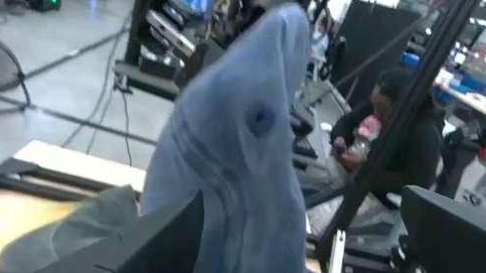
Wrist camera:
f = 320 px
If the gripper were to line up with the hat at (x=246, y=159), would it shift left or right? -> Left, I think.
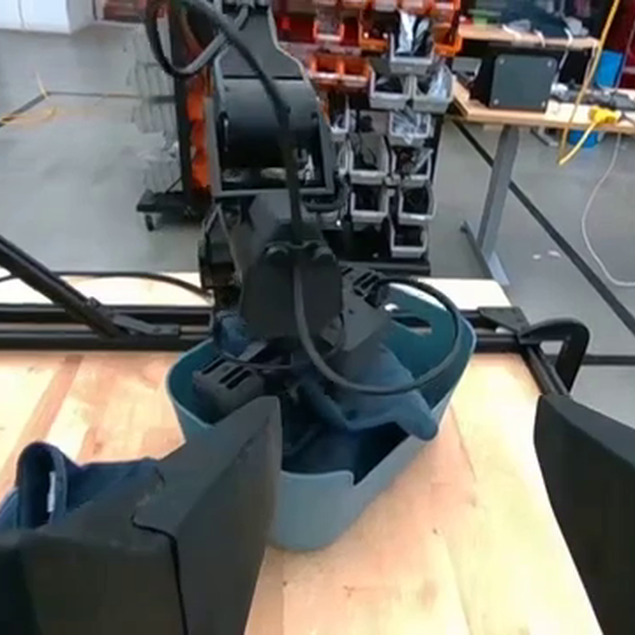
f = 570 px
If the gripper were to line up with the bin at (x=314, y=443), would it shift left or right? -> Left, I think.
